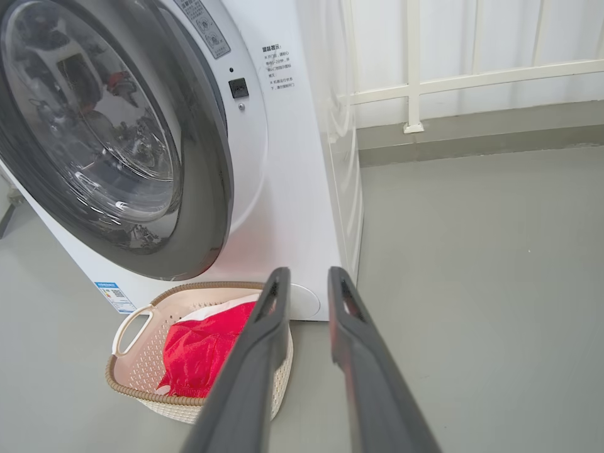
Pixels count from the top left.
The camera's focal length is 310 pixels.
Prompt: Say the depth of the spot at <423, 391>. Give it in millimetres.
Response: approximately 485 millimetres

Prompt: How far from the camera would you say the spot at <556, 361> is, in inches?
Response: approximately 18.9 inches

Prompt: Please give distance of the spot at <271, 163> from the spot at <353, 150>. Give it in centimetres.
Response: approximately 35.5 centimetres

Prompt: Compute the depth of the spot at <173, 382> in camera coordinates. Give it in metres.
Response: approximately 0.480 metres

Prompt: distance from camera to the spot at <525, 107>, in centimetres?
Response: approximately 126.9 centimetres

